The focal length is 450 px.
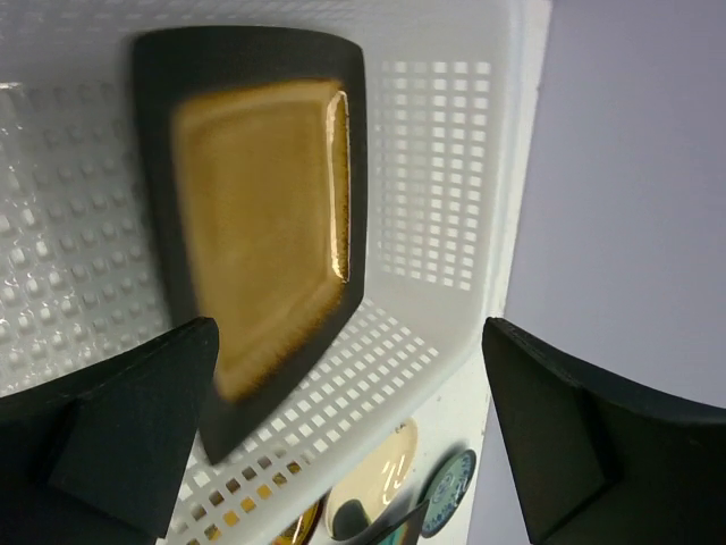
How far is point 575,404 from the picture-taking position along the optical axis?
8.5cm

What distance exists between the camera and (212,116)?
0.691 feet

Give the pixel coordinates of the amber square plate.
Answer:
(267, 227)

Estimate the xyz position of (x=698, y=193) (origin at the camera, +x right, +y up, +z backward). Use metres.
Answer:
(0.330, 0.084, -0.435)

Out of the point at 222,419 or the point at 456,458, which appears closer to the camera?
the point at 222,419

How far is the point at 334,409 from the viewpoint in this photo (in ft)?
0.917

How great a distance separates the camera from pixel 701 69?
405 millimetres

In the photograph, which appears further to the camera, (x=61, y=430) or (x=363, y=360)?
(x=363, y=360)

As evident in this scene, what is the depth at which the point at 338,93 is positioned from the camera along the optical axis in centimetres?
26.0

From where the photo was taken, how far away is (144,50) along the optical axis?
0.571 feet

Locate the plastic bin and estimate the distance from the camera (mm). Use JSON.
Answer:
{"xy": [437, 216], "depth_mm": 325}

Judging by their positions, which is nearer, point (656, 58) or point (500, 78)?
point (500, 78)

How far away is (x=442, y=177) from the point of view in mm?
307

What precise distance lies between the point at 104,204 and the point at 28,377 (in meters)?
0.091

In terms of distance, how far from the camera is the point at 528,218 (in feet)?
1.876

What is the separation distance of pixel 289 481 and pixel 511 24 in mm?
277

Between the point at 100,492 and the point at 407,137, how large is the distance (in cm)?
27.4

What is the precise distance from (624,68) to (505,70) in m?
0.276

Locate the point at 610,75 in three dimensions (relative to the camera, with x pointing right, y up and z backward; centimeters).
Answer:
(25.4, 21.0, -45.4)
